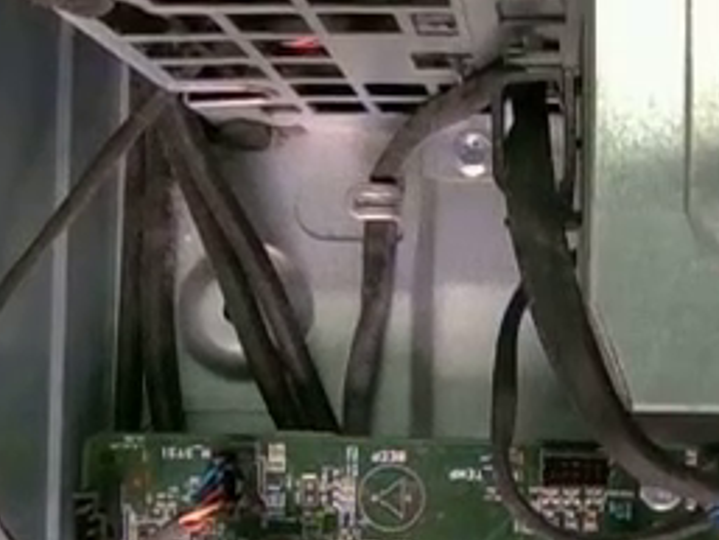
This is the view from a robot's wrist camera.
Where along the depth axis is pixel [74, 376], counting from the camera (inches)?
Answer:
around 8.6 in
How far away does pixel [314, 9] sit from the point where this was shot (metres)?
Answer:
around 0.155 m
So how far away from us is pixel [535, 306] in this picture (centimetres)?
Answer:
around 13.5 cm
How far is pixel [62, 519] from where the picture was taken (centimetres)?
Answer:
around 21.2 cm
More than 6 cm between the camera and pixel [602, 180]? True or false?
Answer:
true
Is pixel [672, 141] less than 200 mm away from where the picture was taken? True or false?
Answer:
true
